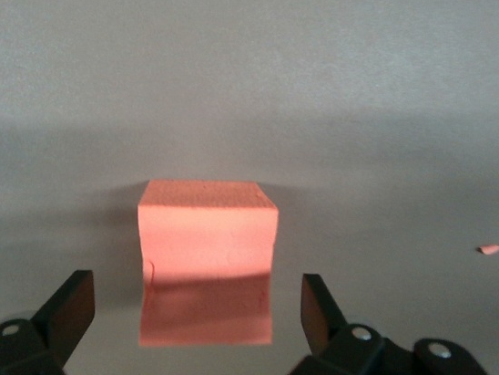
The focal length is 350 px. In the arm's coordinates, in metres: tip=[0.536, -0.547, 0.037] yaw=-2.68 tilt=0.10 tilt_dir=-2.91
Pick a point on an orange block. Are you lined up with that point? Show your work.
Orange block: at (208, 233)
Spot straight below the gripper: (198, 293)
Gap right in the image ≈ 0.004 m
Gap up in the image ≈ 0.036 m
Image right, in the arm's axes = (cos(yaw), sin(yaw)) = (cos(-2.68), sin(-2.68)) = (-0.895, -0.445)
Image up, in the arm's axes = (-sin(yaw), cos(yaw)) = (0.445, -0.895)
Move = gap right × image right + gap up × image up = 0.004 × (-0.895, -0.445) + 0.036 × (0.445, -0.895) = (0.012, -0.034) m
New position = tip + move = (0.536, -0.547) + (0.012, -0.034) = (0.548, -0.581) m
Length of the move = √(0.012² + (-0.034)²) = 0.036 m
Lined up (within 0.02 m)? 0.036 ≥ 0.02, so no
